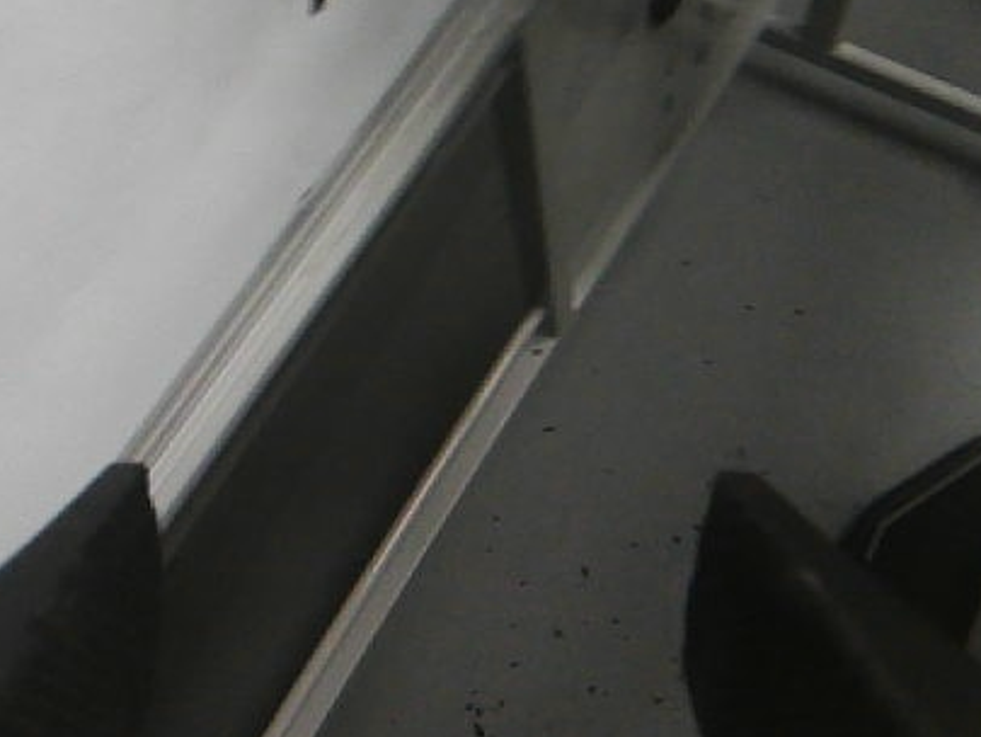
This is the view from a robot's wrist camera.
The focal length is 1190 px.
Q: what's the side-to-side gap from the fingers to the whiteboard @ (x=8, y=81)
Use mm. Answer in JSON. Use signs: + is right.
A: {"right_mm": -83}
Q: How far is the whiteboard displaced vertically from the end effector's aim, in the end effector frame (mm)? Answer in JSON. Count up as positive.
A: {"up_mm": 12}
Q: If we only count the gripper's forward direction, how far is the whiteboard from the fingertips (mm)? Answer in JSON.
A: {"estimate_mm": 141}
